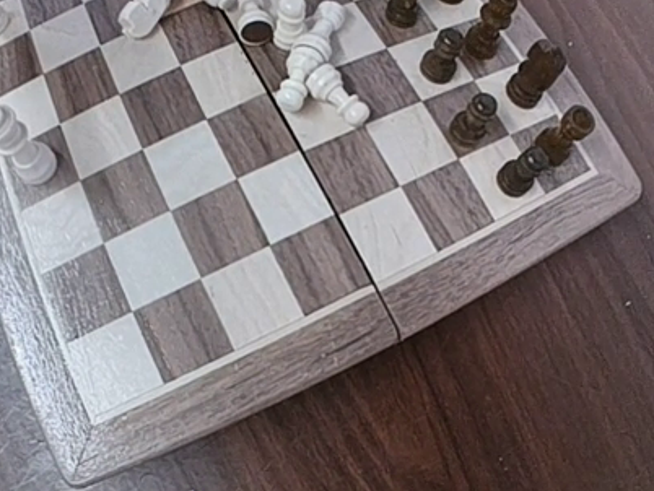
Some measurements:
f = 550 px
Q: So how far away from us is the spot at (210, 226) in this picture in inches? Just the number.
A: 8.3
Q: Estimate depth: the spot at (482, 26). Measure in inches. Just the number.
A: 9.0
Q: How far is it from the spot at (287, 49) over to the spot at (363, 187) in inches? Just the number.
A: 2.8
